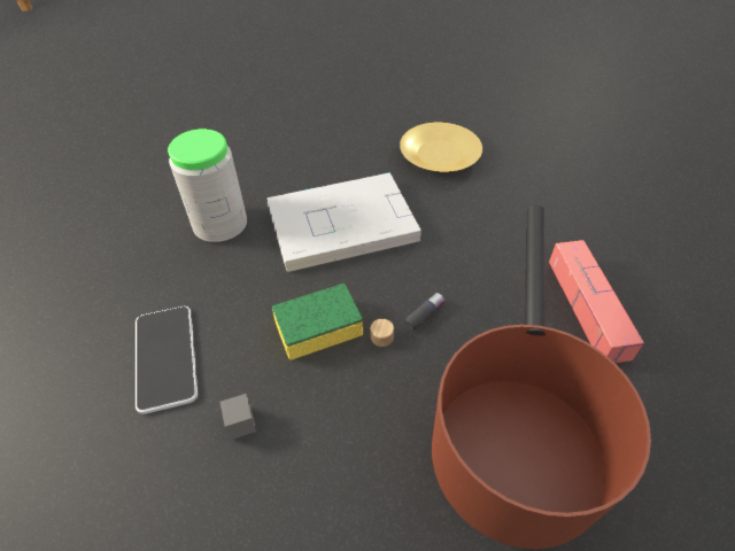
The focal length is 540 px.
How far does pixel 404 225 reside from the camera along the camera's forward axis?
0.821 meters

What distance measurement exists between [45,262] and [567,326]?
765 millimetres

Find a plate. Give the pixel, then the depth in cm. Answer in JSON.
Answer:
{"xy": [441, 146], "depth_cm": 98.6}

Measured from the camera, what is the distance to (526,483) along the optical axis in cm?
58.5

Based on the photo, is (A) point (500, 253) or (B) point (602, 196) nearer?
(A) point (500, 253)

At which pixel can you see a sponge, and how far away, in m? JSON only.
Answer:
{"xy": [317, 320], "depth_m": 0.689}

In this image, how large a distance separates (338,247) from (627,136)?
61.5 cm

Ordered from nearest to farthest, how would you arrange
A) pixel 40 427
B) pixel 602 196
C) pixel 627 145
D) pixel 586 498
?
pixel 586 498 → pixel 40 427 → pixel 602 196 → pixel 627 145

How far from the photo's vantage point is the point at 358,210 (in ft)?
2.768

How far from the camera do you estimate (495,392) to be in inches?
25.89

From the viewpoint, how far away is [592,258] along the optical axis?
75.0 cm

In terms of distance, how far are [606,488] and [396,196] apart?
0.503 meters

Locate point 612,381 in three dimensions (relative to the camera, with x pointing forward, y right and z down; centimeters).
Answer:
(56.3, 25.7, 11.1)

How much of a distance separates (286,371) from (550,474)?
33.2 cm

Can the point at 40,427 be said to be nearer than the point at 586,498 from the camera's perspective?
No

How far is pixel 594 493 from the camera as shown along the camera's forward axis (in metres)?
0.578

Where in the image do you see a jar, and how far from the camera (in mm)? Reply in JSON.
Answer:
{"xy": [208, 184], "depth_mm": 745}

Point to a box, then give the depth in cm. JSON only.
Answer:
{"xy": [595, 302], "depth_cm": 70.0}

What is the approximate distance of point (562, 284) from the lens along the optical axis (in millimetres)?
767

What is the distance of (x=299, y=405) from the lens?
0.652m

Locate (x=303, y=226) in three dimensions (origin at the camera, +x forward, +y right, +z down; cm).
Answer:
(82.1, -9.7, -7.5)
